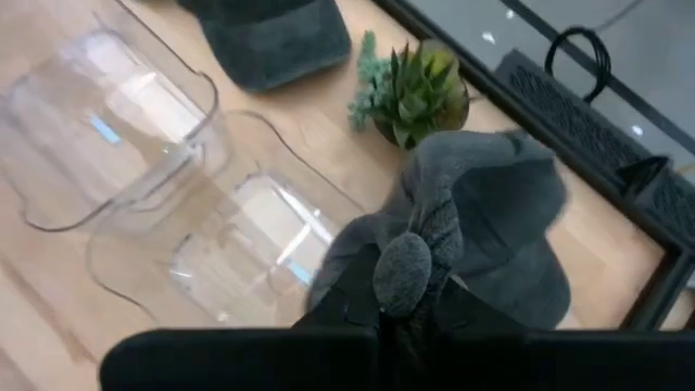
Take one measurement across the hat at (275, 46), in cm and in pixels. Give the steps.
Physical size ≈ 16.1 cm
Endpoints: (211, 46), (350, 46)
Size in the image = 350 - 211 = 139 px
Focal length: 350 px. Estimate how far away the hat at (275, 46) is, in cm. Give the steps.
Distance = focal length · physical size / size in the image = 350 · 16.1 / 139 = 40.5 cm
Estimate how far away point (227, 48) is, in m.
0.395
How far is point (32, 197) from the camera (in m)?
0.351
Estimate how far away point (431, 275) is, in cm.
7.6
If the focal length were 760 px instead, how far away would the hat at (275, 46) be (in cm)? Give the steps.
Distance = focal length · physical size / size in the image = 760 · 16.1 / 139 = 88.0 cm
